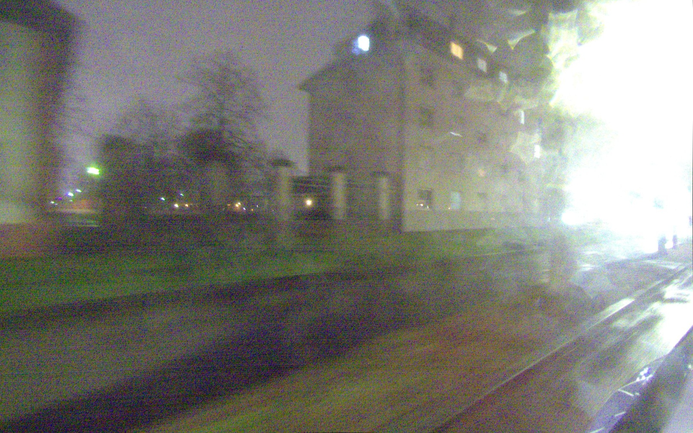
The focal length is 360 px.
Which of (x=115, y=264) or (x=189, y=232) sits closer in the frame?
(x=115, y=264)

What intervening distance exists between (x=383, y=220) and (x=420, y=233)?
2278 mm

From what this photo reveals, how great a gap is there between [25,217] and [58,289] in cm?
741

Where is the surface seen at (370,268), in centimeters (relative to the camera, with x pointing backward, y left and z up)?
(-795, -63, -119)

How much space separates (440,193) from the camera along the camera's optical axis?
25.1 m

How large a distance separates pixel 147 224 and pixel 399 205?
14.6 metres

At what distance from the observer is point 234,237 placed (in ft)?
50.0

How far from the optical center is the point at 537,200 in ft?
117

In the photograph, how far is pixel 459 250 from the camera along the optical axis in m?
12.6

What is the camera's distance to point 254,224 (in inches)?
624

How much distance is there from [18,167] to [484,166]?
1116 inches

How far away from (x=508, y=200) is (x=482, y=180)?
199 inches

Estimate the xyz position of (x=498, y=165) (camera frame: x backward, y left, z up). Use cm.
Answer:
(-3057, -1340, 387)

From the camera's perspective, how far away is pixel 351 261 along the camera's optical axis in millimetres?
9412

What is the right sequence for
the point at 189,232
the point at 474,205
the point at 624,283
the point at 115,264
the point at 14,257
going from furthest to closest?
the point at 474,205
the point at 189,232
the point at 14,257
the point at 115,264
the point at 624,283

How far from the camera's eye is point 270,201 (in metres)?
17.8

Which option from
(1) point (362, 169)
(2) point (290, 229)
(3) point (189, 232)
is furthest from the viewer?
(1) point (362, 169)

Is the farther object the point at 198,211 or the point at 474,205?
the point at 474,205

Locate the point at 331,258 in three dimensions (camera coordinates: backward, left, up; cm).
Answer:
(-985, 28, -123)

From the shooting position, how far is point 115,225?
490 inches

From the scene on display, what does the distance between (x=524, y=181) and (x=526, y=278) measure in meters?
29.1

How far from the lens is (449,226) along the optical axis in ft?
84.7

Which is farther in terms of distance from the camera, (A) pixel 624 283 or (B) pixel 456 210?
(B) pixel 456 210
